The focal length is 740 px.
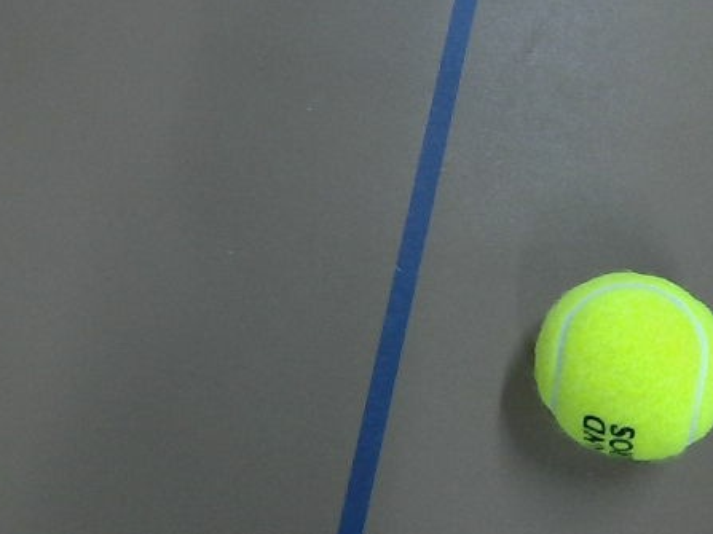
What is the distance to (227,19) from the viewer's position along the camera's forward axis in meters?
0.33

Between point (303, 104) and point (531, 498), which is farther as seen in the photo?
point (303, 104)

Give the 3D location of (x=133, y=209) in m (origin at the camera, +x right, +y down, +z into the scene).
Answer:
(-0.096, -0.025, 0.320)

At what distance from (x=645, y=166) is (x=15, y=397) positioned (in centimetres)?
28.4

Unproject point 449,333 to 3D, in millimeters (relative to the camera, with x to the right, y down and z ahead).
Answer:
(39, 28, 310)

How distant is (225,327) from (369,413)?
7.0 centimetres

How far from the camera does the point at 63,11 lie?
333 millimetres

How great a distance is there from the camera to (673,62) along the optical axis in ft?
1.06

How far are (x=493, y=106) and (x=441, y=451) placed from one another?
0.15m

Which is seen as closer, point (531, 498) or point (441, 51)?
point (531, 498)

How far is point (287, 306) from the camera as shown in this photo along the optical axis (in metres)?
0.31

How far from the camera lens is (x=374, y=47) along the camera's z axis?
1.072 feet

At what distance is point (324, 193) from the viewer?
1.047 ft

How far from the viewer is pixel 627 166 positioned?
31.6 cm

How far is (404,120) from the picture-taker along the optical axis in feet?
1.06

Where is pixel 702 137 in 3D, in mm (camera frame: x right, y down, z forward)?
(153, -57, 317)

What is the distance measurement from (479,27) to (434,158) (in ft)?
0.21

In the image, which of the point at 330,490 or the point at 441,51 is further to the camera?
the point at 441,51

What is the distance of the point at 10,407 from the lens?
0.31 metres

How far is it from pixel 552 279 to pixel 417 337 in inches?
2.47

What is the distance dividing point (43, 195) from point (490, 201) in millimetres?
193
